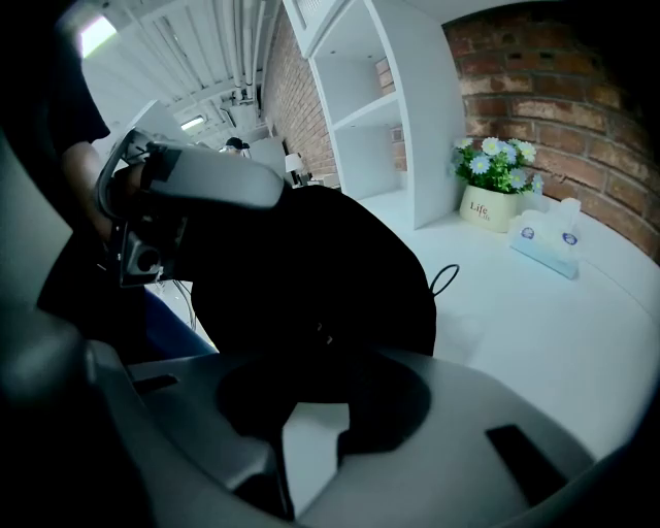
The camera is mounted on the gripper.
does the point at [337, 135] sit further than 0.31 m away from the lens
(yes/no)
Yes
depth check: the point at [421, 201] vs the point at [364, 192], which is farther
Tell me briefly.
The point at [364, 192] lies farther out.
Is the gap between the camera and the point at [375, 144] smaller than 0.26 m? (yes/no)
No
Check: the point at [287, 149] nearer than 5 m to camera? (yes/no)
Yes
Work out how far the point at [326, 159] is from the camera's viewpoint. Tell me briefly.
That's 1.14 m.
